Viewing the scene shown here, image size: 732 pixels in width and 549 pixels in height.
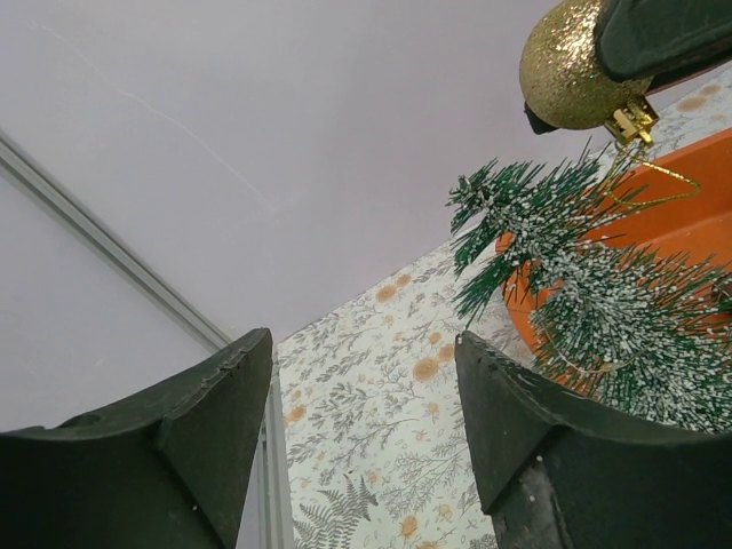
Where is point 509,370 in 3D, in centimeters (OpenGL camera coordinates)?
(3.3, -2.1, -10.3)

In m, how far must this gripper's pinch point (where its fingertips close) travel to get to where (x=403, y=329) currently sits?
0.580

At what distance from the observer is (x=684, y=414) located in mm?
149

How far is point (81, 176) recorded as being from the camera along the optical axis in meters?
0.621

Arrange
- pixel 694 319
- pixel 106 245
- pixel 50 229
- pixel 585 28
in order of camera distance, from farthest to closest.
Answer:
pixel 106 245, pixel 50 229, pixel 694 319, pixel 585 28

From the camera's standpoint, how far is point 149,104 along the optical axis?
0.591 m

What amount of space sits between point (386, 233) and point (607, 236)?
0.351 metres

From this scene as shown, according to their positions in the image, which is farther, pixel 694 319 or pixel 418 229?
pixel 418 229

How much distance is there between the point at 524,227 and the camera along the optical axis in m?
0.148

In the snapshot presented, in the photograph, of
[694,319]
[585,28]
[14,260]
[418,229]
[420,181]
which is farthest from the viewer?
[418,229]

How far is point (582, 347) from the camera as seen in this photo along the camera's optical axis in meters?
0.154

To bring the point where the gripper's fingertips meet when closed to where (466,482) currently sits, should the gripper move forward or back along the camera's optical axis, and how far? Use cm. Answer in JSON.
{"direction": "forward", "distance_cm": 35.3}

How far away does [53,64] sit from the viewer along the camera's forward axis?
1.786 feet

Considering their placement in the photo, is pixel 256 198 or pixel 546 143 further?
pixel 546 143

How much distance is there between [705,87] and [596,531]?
95.8 centimetres

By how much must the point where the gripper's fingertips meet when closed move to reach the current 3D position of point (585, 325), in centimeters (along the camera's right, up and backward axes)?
(7.6, 0.3, -0.3)

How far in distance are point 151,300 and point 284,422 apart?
0.290 metres

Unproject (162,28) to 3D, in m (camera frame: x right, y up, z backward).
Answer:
(-0.254, 0.311, -0.547)

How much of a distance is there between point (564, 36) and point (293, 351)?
75.9cm

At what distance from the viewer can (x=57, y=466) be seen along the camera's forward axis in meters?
0.048

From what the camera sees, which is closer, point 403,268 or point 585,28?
point 585,28

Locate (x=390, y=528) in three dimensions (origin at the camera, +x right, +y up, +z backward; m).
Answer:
(0.026, -0.287, -0.509)

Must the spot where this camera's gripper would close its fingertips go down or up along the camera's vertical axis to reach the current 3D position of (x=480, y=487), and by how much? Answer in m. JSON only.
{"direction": "down", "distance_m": 0.035}

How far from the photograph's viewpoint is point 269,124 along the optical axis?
0.639 metres

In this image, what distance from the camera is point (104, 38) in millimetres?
541

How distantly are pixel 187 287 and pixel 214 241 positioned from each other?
100 millimetres
